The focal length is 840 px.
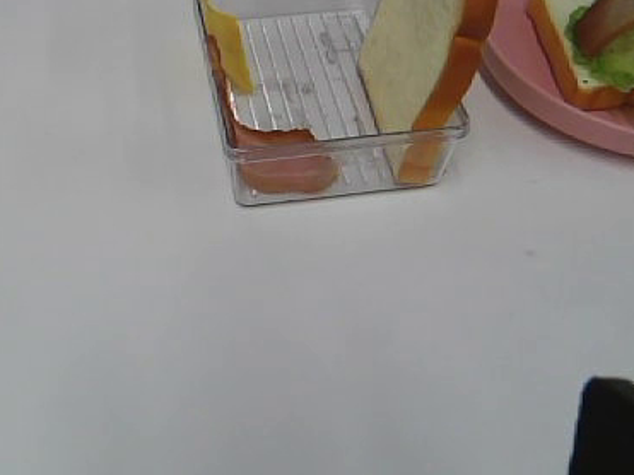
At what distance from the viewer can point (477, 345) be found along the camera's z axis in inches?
17.04

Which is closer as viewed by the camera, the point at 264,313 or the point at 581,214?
the point at 264,313

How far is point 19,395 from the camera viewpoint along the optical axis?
0.391 meters

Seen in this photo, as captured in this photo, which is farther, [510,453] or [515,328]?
[515,328]

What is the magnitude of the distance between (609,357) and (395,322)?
10.4 centimetres

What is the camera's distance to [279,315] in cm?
43.4

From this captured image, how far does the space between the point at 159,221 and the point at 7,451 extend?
150mm

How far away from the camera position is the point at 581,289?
46.1 centimetres

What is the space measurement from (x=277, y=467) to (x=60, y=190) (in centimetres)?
20.6

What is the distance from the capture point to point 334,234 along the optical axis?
18.52 inches

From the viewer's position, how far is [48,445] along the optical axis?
0.377 meters

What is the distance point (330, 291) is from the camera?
1.463ft

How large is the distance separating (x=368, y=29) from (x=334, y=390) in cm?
24.5

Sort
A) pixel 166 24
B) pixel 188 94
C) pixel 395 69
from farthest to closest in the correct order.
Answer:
pixel 166 24, pixel 188 94, pixel 395 69

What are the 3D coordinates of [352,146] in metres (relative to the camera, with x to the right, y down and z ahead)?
(0.019, -0.049, 0.454)

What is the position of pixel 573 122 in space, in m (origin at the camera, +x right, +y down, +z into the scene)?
(0.150, -0.068, 0.516)

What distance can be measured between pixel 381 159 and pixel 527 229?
0.296 feet

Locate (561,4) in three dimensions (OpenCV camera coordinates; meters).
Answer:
(0.160, -0.154, 0.577)

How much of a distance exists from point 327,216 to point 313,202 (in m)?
0.012

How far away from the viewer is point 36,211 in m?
0.463

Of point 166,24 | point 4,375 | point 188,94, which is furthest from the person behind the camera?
point 166,24

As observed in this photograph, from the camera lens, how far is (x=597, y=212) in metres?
0.498

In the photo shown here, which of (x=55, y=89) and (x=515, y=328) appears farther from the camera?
(x=55, y=89)
